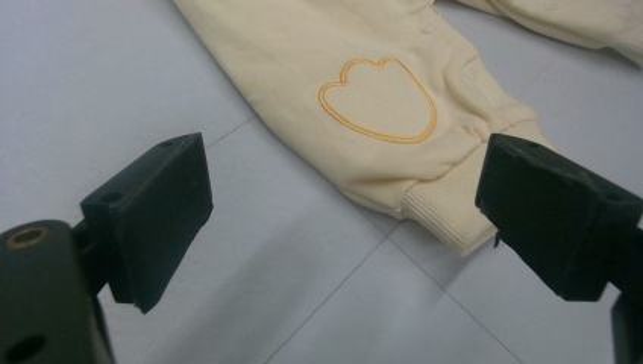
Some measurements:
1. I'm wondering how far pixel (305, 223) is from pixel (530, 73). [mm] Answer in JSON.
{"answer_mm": 180}
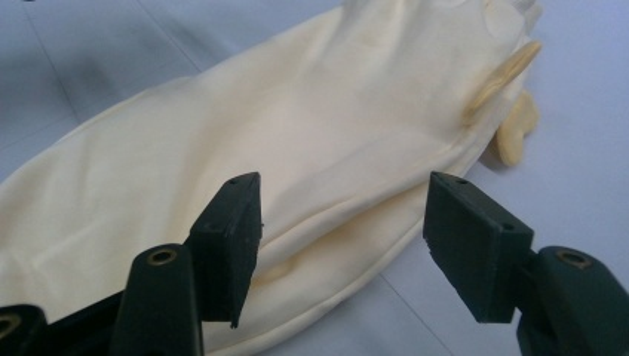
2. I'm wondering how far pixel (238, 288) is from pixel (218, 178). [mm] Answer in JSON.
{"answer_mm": 111}
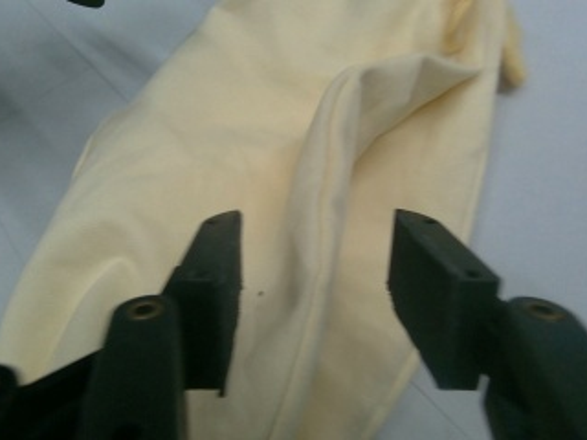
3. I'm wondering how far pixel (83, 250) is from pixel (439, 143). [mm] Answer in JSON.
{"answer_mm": 163}
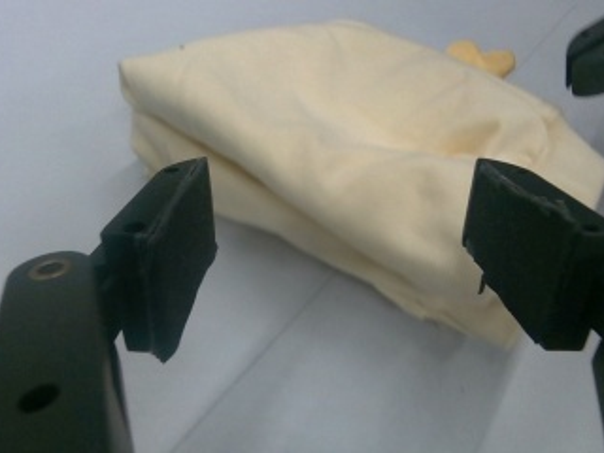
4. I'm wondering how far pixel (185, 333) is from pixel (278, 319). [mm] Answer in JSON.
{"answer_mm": 40}
